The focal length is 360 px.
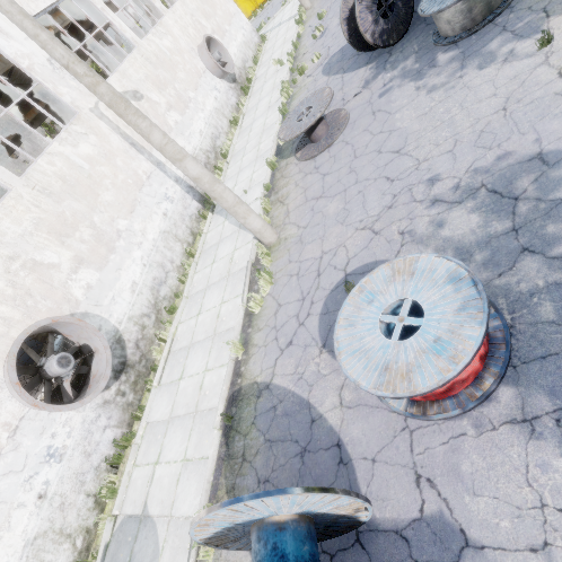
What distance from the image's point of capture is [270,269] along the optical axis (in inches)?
365

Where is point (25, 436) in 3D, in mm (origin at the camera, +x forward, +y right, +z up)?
(7827, -5578, -3390)

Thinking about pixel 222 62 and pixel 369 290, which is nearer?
pixel 369 290

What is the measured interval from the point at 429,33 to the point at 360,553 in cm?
1231

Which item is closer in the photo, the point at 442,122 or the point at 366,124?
the point at 442,122

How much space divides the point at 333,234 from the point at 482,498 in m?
5.61

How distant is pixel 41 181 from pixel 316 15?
17.7 meters

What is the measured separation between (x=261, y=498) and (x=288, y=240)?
22.1 feet

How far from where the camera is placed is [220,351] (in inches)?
345

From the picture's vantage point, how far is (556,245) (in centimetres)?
481

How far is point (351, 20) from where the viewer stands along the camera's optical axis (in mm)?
11254

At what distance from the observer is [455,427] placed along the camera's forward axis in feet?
14.6

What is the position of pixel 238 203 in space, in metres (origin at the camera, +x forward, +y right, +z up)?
(9.04, -1.06, 1.93)

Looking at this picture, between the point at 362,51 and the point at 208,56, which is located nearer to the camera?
the point at 362,51

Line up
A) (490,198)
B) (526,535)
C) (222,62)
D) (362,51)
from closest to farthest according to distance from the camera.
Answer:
(526,535), (490,198), (362,51), (222,62)

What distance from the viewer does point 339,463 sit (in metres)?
5.21

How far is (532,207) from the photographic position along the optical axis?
5.35 metres

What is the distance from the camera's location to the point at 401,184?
24.9 feet

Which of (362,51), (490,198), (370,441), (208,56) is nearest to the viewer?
(370,441)

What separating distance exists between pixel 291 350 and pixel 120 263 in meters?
6.80

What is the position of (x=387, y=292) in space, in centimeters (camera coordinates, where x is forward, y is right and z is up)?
(514, 152, -17)

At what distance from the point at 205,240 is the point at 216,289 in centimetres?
321

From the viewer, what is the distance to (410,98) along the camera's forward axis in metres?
9.12
